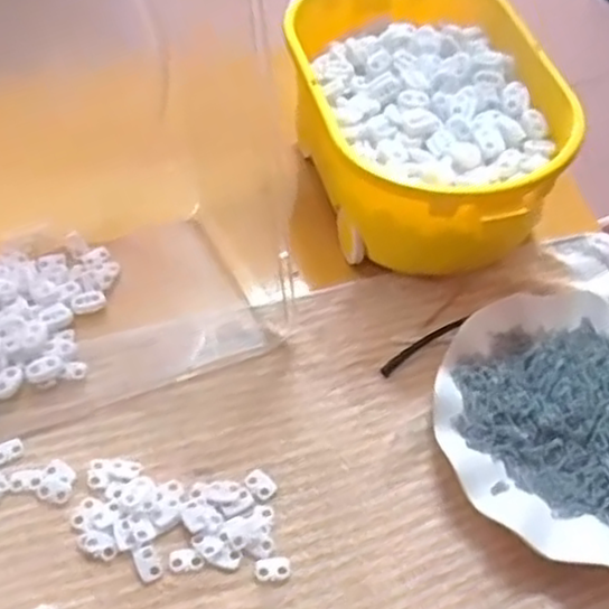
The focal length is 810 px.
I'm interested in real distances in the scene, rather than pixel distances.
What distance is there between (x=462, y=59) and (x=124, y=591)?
0.42 metres

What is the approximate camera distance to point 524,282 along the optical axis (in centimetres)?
56.5

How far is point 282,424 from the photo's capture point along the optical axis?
19.38 inches

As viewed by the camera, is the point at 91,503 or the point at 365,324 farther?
the point at 365,324

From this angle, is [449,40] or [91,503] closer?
[91,503]

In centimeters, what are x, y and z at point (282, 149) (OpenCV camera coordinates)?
(-1.6, -11.9, 63.8)

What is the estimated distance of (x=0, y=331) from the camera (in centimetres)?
51.8

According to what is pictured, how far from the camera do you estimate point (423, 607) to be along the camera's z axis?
16.80 inches

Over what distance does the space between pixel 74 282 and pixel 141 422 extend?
11.7cm

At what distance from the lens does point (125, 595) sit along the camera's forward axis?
0.43 meters

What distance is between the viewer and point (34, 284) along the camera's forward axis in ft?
1.80

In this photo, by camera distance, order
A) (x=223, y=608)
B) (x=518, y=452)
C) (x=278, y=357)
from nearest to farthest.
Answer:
1. (x=223, y=608)
2. (x=518, y=452)
3. (x=278, y=357)

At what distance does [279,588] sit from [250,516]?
4.4 cm

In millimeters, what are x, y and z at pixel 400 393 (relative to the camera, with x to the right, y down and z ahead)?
(60, 56, 502)

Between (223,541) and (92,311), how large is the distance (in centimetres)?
19.0

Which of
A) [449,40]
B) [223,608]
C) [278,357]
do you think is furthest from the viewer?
[449,40]

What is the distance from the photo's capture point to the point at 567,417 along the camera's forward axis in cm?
48.1

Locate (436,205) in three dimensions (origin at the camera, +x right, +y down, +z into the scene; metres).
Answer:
(0.078, -0.058, 0.480)

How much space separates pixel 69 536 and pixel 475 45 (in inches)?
16.92

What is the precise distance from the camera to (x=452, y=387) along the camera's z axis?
484mm

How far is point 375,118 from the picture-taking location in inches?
21.85

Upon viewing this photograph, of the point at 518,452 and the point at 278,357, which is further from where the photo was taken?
the point at 278,357

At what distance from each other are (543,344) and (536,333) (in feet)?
0.05
